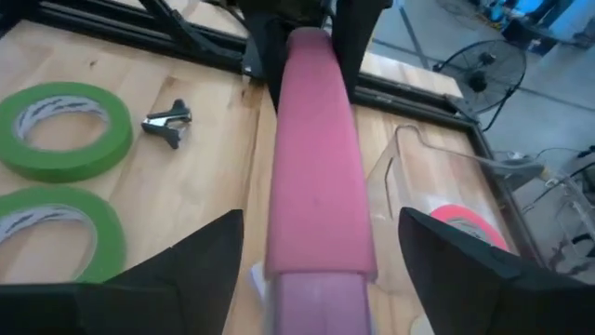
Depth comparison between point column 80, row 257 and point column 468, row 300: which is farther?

Point column 80, row 257, I'd say.

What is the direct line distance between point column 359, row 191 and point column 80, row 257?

I get 27.3 centimetres.

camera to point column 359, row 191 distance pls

Estimated at 9.8 centimetres.

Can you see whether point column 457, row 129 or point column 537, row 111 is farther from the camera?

Point column 537, row 111 is the more distant one.

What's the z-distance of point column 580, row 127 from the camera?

The camera is 275.0 centimetres from point column 580, row 127.

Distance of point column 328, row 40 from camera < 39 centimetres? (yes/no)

Yes

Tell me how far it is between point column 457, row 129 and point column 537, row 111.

Roughly 289.9 centimetres.

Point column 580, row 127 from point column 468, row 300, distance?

About 374.8 centimetres, straight-line.

